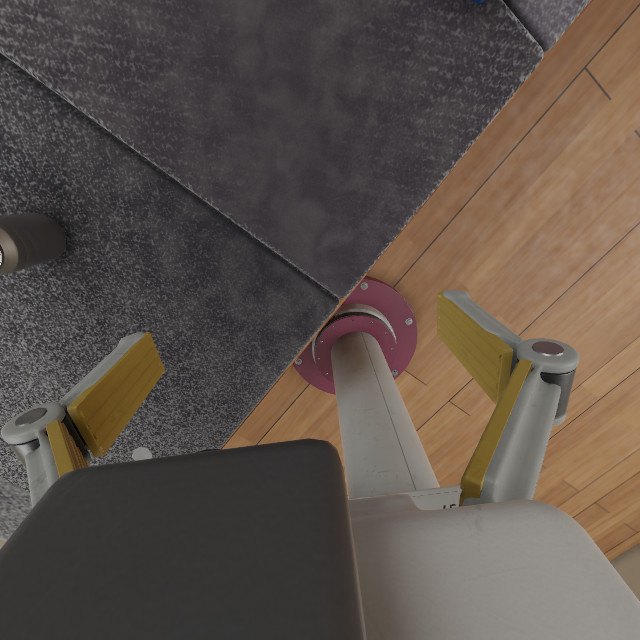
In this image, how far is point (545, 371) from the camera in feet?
0.341

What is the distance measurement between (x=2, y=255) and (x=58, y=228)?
0.316 ft

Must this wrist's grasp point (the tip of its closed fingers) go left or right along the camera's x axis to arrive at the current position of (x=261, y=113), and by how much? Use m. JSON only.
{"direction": "left", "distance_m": 0.063}

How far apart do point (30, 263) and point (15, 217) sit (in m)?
0.058

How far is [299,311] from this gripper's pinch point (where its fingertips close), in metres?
0.366

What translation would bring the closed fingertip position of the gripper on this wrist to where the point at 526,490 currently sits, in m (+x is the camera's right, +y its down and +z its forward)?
(0.058, 0.032, -0.098)

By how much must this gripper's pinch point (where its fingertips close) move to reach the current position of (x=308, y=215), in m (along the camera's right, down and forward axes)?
(-0.004, -0.156, 0.305)

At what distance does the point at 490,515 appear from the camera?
0.047 m

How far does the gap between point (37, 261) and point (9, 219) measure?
0.055 meters

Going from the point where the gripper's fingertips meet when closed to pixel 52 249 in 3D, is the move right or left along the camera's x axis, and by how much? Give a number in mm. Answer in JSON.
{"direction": "left", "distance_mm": 349}

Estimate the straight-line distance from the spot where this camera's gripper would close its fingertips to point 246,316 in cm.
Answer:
38.1

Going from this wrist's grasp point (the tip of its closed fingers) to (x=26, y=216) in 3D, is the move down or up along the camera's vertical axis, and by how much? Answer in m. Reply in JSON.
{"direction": "up", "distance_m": 0.140}

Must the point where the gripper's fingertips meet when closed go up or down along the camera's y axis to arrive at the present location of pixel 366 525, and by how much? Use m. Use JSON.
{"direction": "down", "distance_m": 0.023}

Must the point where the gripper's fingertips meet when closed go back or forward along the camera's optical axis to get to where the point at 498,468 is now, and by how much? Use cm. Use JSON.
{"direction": "back", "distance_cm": 9.9}

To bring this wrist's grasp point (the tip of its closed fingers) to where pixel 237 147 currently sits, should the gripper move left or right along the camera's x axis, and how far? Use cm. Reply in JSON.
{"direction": "left", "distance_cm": 9.7}

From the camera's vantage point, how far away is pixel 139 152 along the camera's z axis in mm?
444

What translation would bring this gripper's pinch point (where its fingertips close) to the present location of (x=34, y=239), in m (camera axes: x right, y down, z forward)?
(-0.347, -0.108, 0.247)

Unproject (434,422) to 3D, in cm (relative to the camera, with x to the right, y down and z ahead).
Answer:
(49.3, 44.1, 143.7)

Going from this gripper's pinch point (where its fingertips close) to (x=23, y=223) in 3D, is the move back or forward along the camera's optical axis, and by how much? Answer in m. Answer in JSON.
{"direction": "forward", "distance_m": 0.243}

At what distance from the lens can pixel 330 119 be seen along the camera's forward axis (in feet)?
1.417
